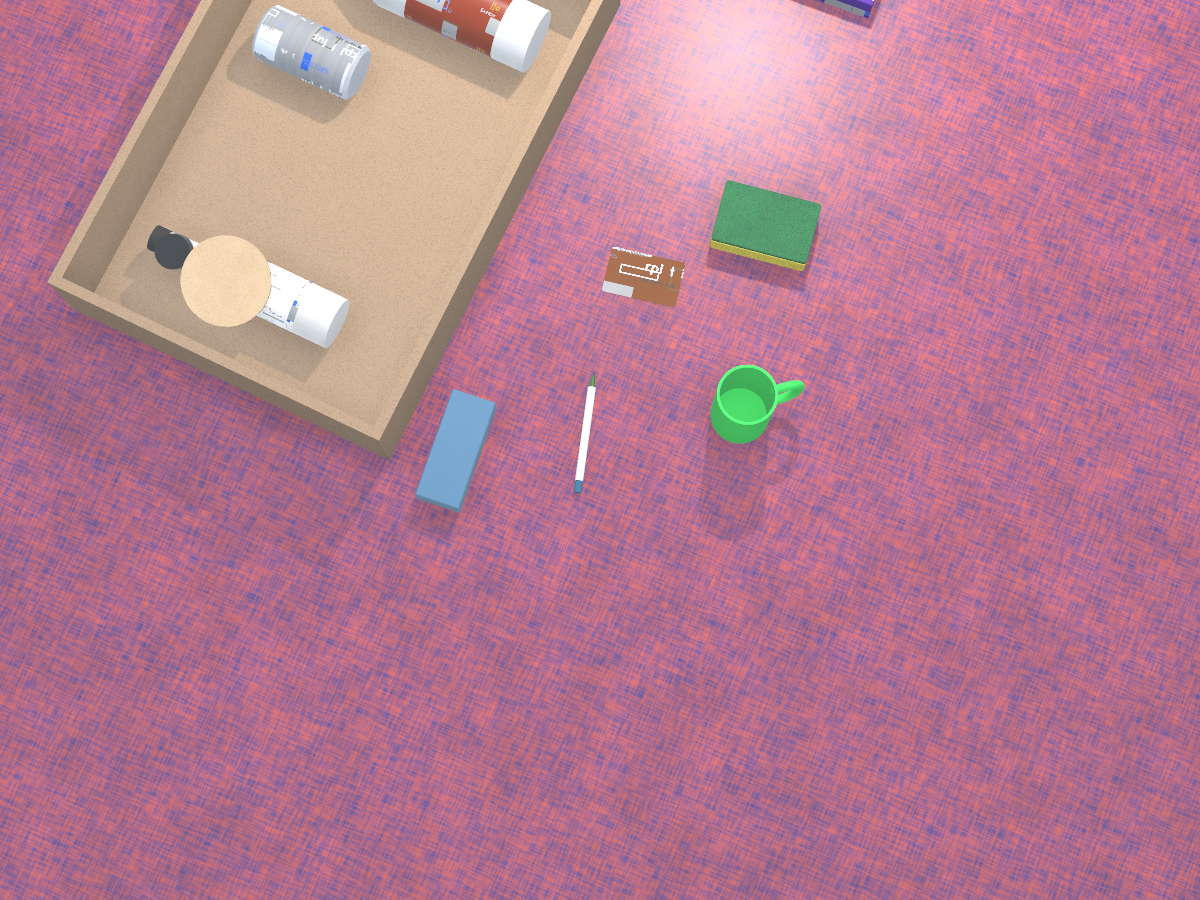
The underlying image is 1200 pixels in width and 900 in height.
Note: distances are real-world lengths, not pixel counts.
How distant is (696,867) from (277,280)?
0.791m

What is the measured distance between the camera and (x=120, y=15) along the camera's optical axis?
2.383 m

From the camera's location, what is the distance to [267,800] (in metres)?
2.224

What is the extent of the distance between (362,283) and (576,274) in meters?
0.244

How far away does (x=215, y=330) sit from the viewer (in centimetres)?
231.4

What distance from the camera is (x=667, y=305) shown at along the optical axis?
2.325m

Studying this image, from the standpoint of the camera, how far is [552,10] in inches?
93.90

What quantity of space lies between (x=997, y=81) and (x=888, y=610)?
63.3cm

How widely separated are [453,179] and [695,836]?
790 millimetres

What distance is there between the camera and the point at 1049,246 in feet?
7.683

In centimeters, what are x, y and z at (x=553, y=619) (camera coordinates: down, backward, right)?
(18.8, -226.2, -5.1)

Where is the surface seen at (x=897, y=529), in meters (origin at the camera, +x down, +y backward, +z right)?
(0.089, -2.282, 0.332)

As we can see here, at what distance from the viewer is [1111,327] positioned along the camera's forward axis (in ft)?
7.629

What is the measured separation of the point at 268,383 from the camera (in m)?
2.184

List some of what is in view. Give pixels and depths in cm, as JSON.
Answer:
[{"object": "mug", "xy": [748, 402], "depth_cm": 230.3}, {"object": "block", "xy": [456, 450], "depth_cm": 226.1}]
